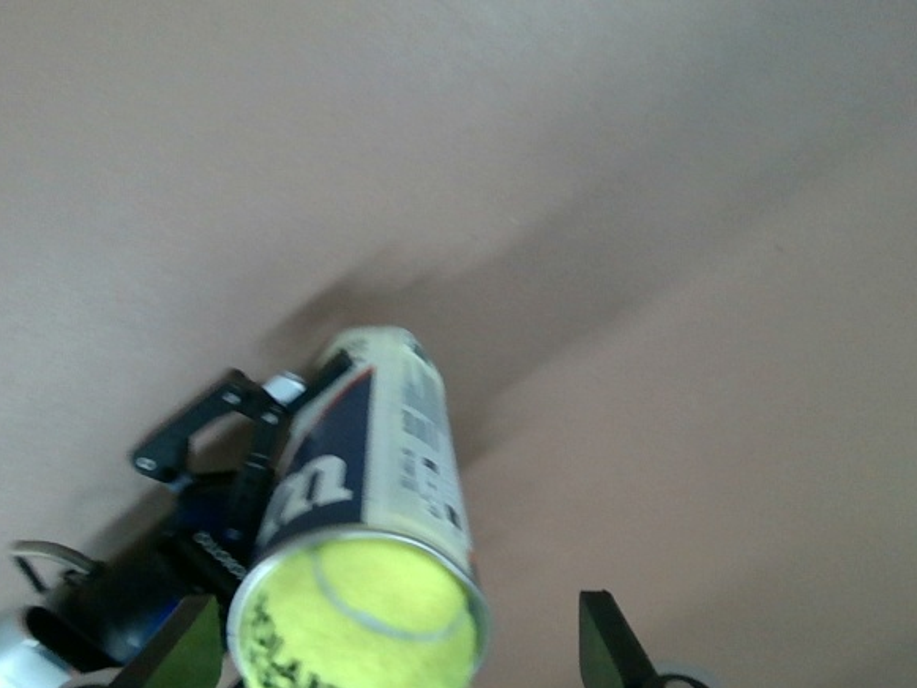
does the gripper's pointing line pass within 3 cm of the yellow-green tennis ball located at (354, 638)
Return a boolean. True
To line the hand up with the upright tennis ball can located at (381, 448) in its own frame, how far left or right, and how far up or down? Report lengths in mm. left by 9, then up by 32
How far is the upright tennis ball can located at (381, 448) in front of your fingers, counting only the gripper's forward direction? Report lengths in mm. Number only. 45
